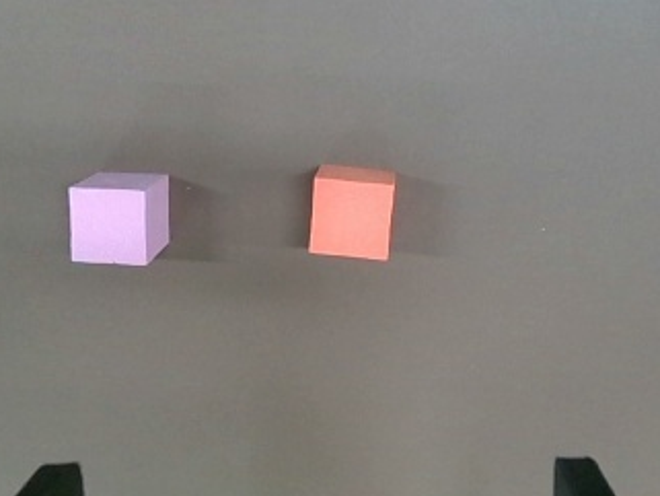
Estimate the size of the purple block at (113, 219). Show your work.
Physical size ≈ 7.4 cm
Opposite edges: (70, 219), (167, 219)
Apparent size = 167 - 70 = 97 px
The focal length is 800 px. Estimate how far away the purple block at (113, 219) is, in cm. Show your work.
Depth = focal length · physical size / apparent size = 800 · 7.4 / 97 = 61.0 cm
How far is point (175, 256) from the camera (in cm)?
68.3
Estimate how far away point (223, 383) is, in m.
0.71
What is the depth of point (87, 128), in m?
0.66
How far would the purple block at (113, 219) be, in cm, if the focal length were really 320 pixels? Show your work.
Depth = focal length · physical size / apparent size = 320 · 7.4 / 97 = 24.4 cm
